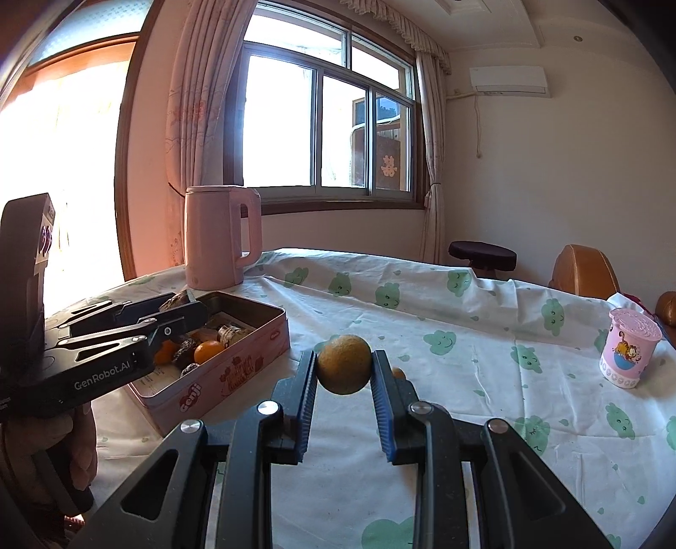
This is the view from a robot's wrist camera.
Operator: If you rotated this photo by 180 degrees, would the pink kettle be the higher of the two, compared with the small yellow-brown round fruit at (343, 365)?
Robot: no
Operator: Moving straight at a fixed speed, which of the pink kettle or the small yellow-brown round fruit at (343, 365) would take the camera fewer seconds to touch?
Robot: the small yellow-brown round fruit
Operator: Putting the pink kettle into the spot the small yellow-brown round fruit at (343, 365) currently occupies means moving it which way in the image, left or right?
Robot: right
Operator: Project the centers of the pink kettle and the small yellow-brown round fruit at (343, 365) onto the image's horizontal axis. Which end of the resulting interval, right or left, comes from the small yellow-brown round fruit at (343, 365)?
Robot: right
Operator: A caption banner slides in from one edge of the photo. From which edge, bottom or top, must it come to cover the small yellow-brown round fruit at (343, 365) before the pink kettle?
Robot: bottom
